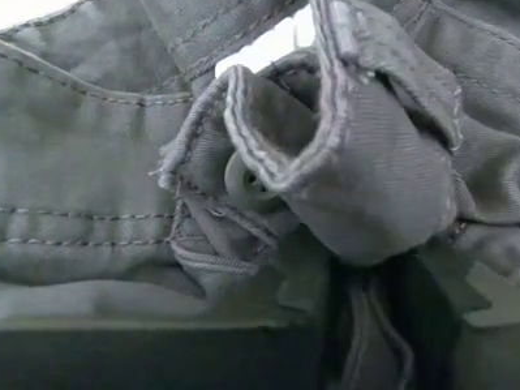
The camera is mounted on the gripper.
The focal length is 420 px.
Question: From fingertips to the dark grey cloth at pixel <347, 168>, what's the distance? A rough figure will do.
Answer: Something like 4 centimeters.

